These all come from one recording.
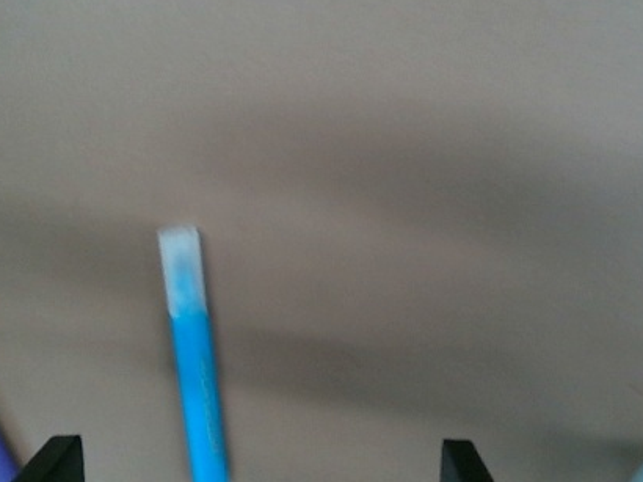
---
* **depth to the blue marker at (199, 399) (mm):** 264
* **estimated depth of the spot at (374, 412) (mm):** 276
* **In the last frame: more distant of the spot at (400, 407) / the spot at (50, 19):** spot at (400, 407)
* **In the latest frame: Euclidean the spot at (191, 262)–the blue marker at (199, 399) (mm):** 63
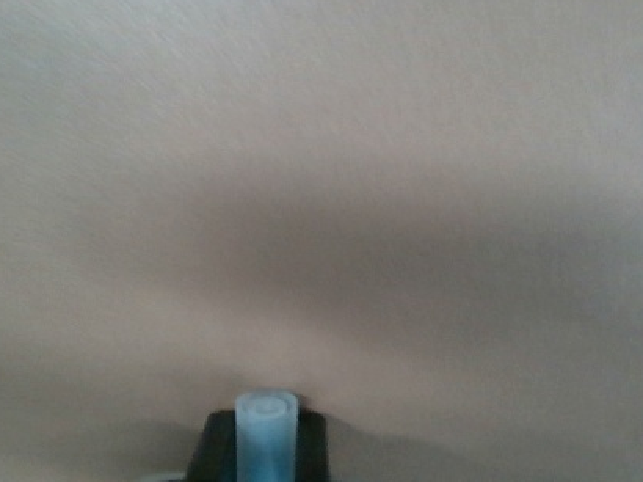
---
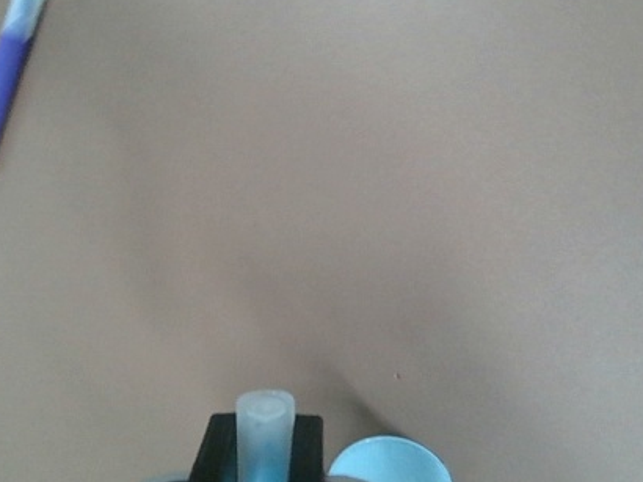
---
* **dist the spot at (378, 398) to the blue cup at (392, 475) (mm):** 51
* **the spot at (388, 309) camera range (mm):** 370
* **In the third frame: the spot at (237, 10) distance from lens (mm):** 342
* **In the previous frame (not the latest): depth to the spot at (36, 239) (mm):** 150
